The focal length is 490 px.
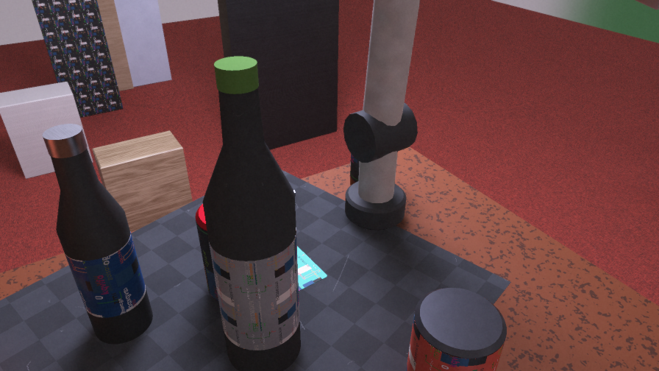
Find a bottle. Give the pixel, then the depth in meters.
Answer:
(251, 231), 0.378 meters

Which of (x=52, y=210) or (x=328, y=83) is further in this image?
(x=328, y=83)

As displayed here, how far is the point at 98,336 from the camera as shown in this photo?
1.668ft

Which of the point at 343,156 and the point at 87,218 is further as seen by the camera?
the point at 343,156

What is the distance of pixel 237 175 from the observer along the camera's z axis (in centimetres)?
36.8

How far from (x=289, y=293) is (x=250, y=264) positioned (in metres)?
0.059

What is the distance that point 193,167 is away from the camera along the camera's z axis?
7.998ft

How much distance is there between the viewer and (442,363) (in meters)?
0.380

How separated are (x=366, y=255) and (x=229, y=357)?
21.9 cm

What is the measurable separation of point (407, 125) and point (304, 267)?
219mm

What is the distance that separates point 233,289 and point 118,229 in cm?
12.9

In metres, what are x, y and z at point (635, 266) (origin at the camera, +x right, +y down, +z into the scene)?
(1.156, 0.308, 1.843)

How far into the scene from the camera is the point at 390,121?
59.7 centimetres

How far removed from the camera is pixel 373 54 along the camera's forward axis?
1.827ft

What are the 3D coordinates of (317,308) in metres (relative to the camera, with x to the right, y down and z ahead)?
(-0.014, 0.139, 0.550)

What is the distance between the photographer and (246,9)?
7.106ft

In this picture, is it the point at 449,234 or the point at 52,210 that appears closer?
the point at 449,234

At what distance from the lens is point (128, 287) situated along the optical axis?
1.581 feet
